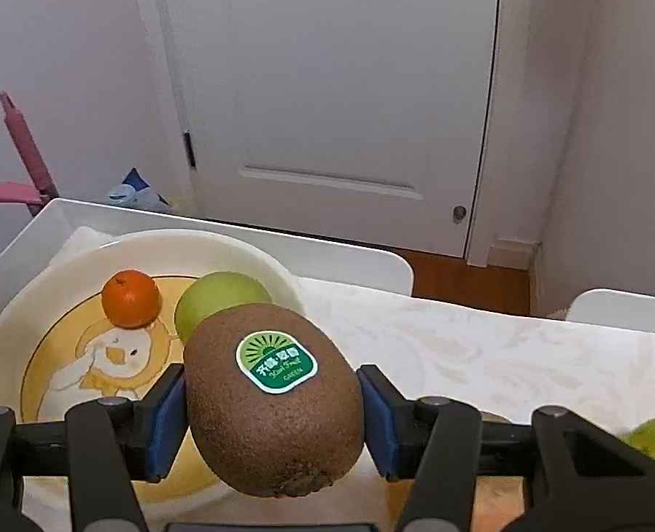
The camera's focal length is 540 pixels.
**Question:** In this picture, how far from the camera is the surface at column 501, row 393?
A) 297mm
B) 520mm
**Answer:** A

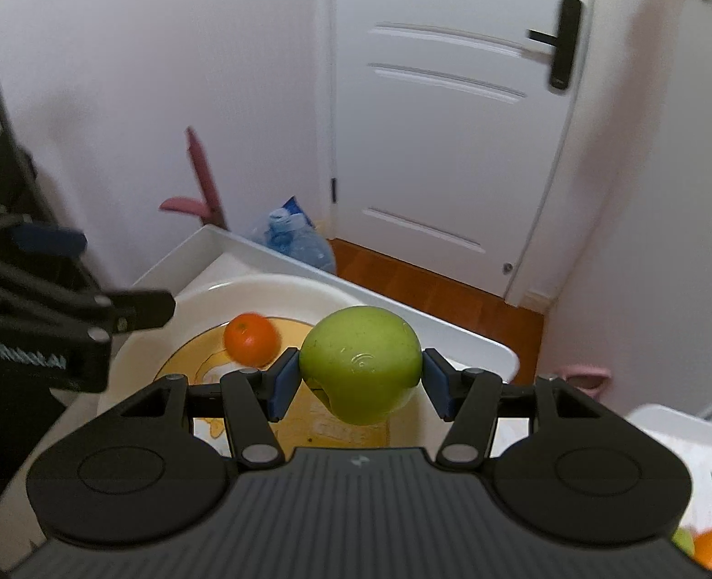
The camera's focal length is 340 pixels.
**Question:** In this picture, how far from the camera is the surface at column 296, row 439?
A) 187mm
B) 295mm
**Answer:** A

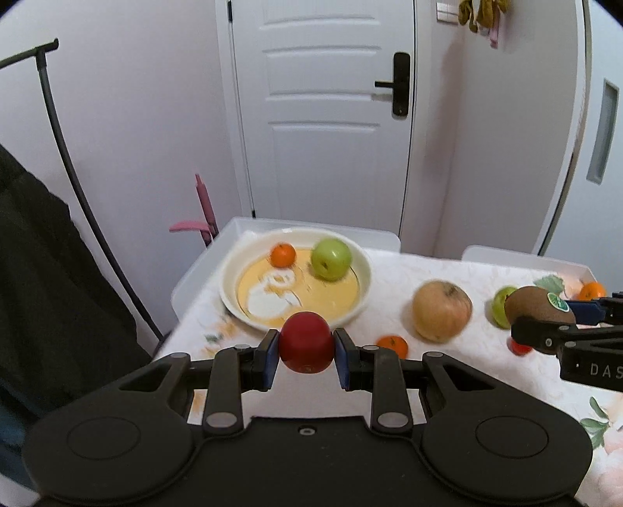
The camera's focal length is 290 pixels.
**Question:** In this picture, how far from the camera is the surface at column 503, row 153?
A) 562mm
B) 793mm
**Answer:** A

